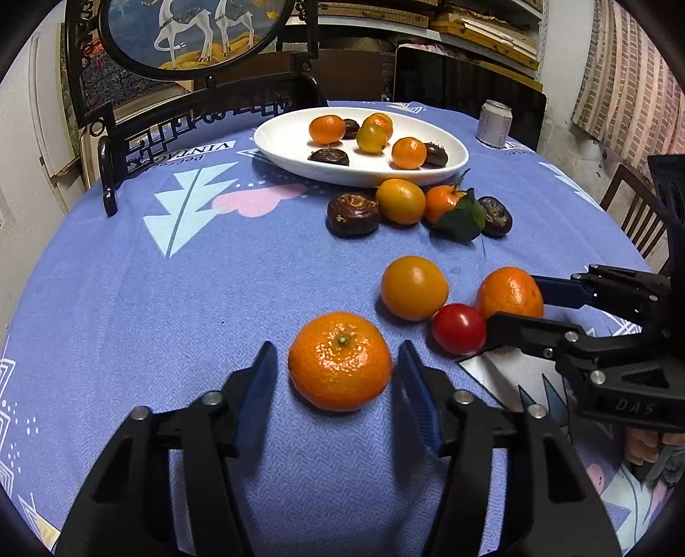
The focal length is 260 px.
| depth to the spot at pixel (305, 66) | 13.9 inches |
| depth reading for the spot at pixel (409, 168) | 10.0 inches |
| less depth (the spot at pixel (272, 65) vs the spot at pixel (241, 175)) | the spot at pixel (241, 175) |
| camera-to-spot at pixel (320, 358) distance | 3.9 inches |
